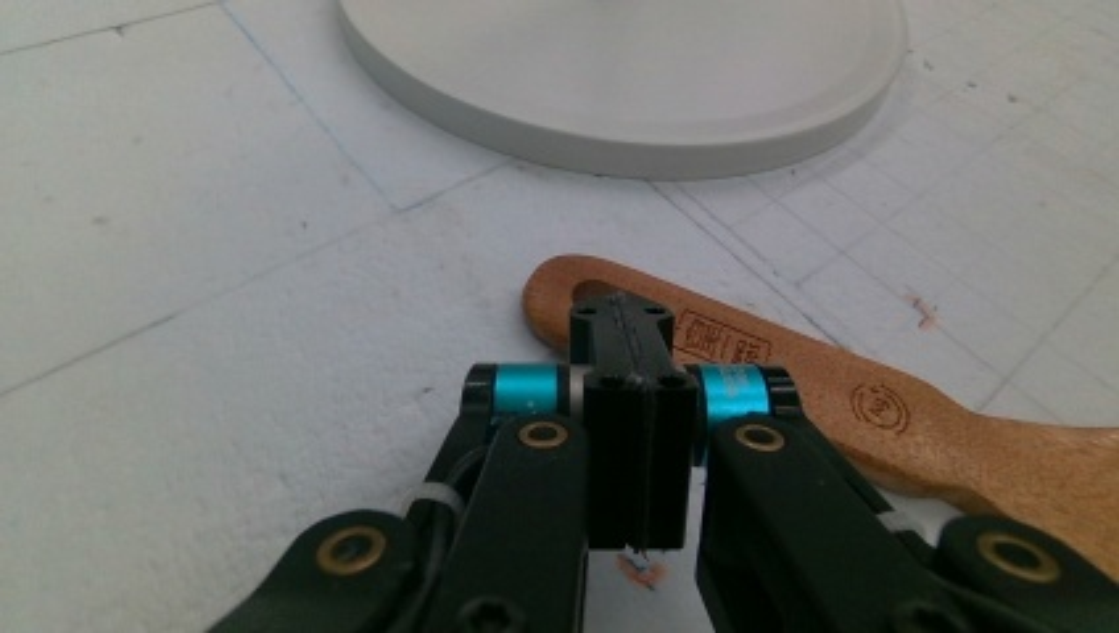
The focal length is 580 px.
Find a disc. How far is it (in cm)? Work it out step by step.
Location: (639, 88)
Endpoints: (389, 89), (885, 89)
Size in the image = 885 - 389 = 496 px
Actual size ≈ 15.4 cm
Distance from the camera = focal length * actual size / size in the image = 580 * 15.4 / 496 = 18.0 cm
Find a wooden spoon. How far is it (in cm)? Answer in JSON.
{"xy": [1004, 470], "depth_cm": 9.2}
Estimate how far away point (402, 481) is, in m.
0.11
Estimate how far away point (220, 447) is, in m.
0.11
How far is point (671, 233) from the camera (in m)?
0.15
